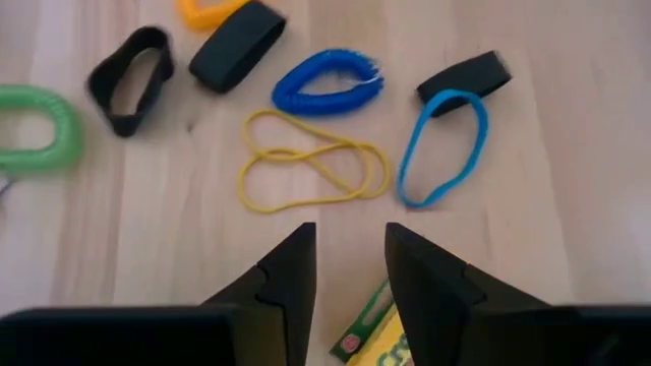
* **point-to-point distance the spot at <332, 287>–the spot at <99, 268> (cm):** 11
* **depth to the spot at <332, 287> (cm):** 16
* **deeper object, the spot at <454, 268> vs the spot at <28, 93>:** spot at <28, 93>
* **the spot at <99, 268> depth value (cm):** 15
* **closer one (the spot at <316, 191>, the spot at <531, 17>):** spot at <316, 191>
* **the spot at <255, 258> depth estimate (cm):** 16
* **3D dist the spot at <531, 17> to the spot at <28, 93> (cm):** 30
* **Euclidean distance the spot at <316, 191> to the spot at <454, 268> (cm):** 11
